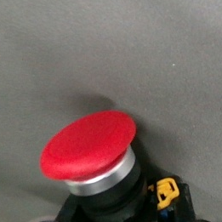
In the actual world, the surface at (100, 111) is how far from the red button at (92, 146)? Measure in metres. 0.023 m
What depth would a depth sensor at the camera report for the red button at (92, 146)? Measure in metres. 0.120 m
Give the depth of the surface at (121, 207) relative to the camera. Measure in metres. 0.129 m
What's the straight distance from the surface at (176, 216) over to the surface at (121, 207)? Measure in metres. 0.022 m
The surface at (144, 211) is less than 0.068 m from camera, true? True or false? false
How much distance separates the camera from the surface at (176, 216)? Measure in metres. 0.129 m
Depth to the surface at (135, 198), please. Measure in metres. 0.131 m
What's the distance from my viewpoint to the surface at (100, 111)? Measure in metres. 0.140 m
